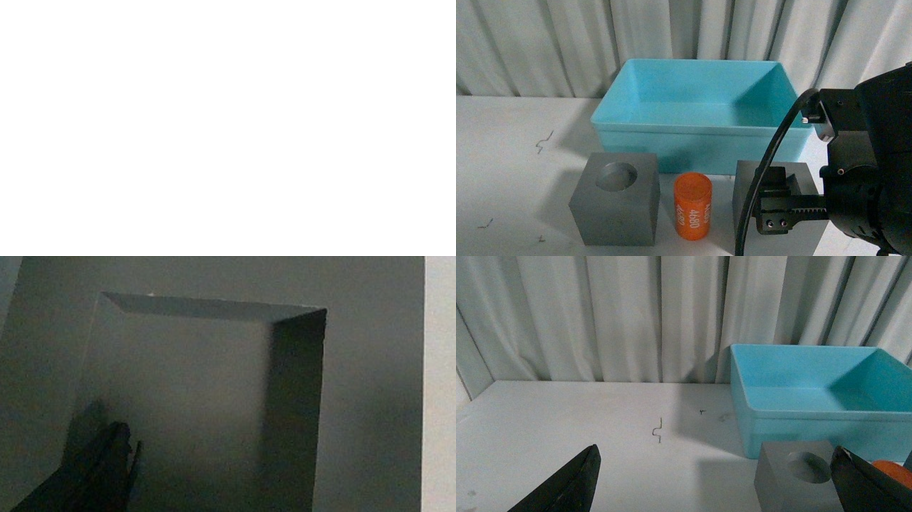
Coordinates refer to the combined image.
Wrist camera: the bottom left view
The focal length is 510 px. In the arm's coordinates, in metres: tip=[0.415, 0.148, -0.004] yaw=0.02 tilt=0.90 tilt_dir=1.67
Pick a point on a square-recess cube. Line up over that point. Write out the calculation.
Square-recess cube: at (375, 386)
Spot straight below the gripper: (313, 427)
Gap right in the picture: about 0.012 m
Gap up in the picture: about 0.008 m
Picture right, in the arm's axes = (cos(yaw), sin(yaw)) = (cos(0.02), sin(0.02)) = (1.000, 0.020)
Picture up, in the arm's axes = (-sin(yaw), cos(yaw)) = (-0.020, 1.000)
Move = gap right * picture right + gap up * picture up = 0.012 * (1.000, 0.020) + 0.008 * (-0.020, 1.000) = (0.012, 0.008) m
Goal = tip + move = (0.415, 0.148) + (0.012, 0.008) = (0.427, 0.156) m
Distance to move = sqrt(0.012^2 + 0.008^2) = 0.014 m
Lined up before the move (within 0.02 m)? 0.014 < 0.02, so yes
